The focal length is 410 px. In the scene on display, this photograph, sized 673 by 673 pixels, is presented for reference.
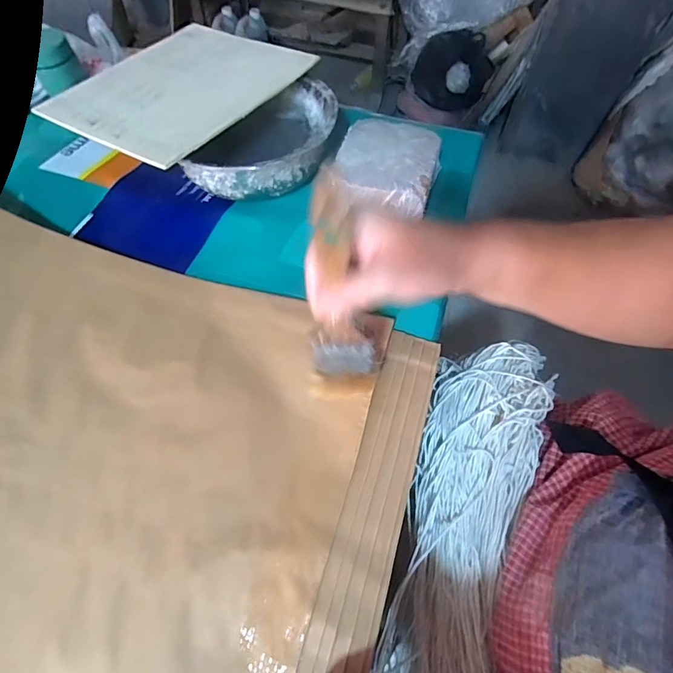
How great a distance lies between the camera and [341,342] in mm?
290

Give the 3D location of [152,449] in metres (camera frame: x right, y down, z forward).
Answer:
(-0.154, 0.095, 0.341)

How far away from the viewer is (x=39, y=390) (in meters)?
0.36

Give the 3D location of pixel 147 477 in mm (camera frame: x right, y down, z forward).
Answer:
(-153, 114, 330)

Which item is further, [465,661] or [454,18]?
[454,18]

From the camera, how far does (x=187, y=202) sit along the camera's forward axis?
52.2 centimetres

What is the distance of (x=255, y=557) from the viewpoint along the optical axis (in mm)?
292

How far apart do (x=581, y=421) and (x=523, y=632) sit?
0.652 ft

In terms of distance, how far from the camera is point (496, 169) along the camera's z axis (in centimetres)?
158.3

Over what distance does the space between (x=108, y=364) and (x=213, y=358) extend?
0.10 m

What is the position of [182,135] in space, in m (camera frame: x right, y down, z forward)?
(-0.171, -0.222, 0.451)

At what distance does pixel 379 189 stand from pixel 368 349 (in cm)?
22.6

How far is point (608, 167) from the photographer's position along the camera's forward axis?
1.32 m

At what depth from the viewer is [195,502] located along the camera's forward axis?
1.044ft

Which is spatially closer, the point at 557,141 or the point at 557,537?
the point at 557,537

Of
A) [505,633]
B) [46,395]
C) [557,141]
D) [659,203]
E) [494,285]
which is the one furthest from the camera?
[557,141]

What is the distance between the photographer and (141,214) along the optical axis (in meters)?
0.51

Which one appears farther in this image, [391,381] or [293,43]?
[293,43]

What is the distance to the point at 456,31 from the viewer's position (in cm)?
161.1

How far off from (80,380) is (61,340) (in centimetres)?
5.3

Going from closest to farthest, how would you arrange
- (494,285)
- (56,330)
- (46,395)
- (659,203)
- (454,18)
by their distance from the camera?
(494,285), (46,395), (56,330), (659,203), (454,18)

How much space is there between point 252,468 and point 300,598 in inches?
3.87

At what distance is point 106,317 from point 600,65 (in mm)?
1531
